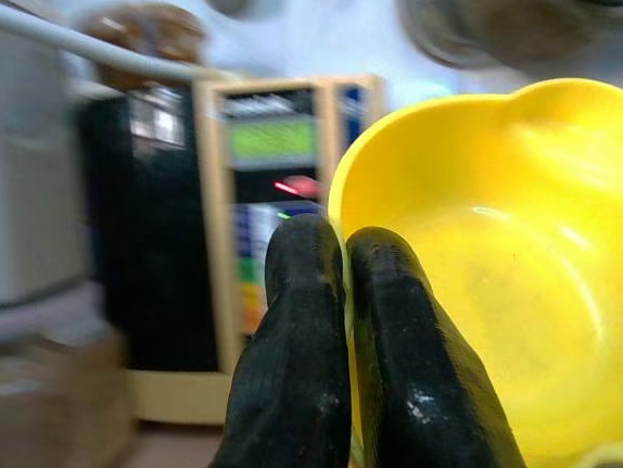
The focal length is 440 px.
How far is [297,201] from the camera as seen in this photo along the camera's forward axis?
32.1 centimetres

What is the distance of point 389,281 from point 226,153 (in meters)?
0.269

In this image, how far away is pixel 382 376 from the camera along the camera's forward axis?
60 millimetres

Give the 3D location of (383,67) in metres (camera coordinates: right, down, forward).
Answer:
(0.078, -0.181, 0.472)

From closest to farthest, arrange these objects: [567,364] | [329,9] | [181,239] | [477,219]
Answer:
[567,364] → [477,219] → [181,239] → [329,9]

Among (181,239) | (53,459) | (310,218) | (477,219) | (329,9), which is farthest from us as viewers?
(329,9)

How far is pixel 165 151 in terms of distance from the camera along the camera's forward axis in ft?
1.073

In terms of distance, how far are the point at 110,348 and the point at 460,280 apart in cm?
26.5

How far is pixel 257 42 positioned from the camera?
476 millimetres

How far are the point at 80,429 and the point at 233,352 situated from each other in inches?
4.38

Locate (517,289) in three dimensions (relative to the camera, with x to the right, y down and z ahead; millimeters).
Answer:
(69, 19, 145)

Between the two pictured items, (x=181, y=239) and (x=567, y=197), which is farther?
(x=181, y=239)

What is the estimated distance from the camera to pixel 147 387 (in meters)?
0.352

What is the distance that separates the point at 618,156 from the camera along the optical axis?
145 millimetres

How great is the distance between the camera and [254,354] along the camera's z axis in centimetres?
6.2

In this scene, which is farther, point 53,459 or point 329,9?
point 329,9

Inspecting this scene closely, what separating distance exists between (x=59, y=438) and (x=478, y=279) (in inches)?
10.63

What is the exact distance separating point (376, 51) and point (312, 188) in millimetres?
234

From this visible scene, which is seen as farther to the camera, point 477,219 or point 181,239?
point 181,239

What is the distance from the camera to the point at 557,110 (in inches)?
5.90

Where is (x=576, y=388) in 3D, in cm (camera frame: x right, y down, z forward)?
(7.9, 4.6, 12.8)

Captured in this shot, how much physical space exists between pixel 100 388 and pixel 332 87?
26.8cm

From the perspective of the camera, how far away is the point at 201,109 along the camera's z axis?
1.049 ft
